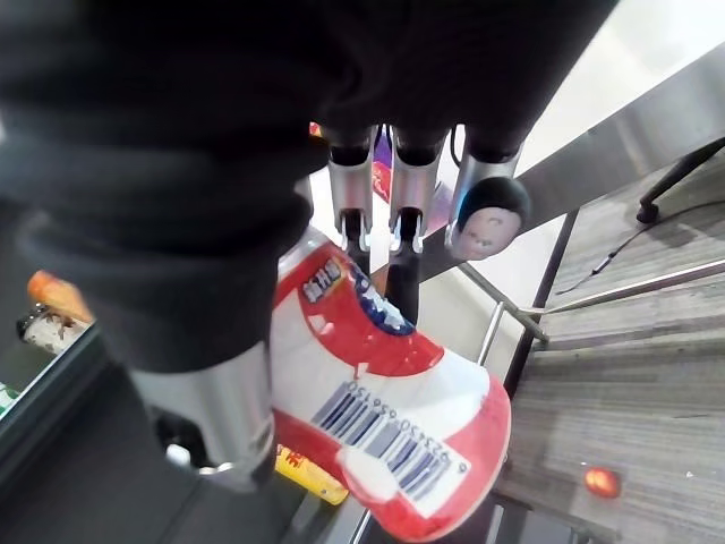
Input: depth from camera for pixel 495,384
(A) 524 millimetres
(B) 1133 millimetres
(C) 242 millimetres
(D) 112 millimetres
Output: (D)
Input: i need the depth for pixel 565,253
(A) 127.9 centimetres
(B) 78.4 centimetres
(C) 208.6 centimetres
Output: (A)
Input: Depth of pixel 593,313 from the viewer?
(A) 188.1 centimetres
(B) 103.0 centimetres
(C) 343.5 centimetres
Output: (B)
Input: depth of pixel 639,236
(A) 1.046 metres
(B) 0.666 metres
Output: (A)
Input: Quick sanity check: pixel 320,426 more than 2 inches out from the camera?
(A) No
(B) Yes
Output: (B)
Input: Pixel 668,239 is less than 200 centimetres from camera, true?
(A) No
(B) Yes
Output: (B)
